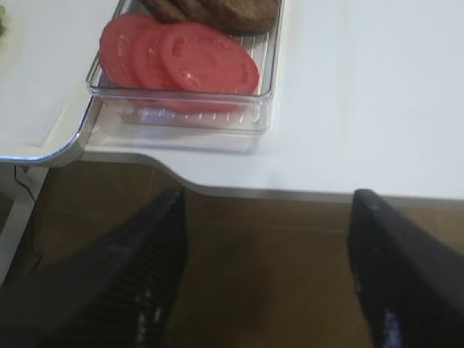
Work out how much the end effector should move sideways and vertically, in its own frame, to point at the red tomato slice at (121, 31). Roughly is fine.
To center the red tomato slice at (121, 31) on the tool axis, the gripper moves 11 centimeters left and 3 centimeters up.
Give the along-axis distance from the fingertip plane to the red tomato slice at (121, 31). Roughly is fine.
In the gripper's forward direction, the gap from the tips to the red tomato slice at (121, 31) measures 21 centimeters.
